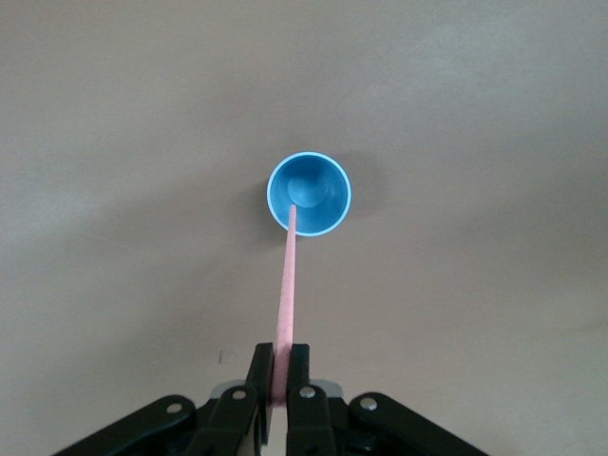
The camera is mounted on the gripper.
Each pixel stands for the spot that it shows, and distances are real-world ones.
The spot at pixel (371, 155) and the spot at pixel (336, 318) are 21.2 cm apart.
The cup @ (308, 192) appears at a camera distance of 43.5 cm.
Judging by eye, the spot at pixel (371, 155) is 43.8 cm from the camera.
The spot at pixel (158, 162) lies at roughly 44.2 cm from the camera.
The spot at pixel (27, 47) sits 41.8 cm from the camera.
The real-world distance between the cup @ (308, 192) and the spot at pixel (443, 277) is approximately 20.4 cm.
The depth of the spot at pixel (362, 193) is 44.7 cm.
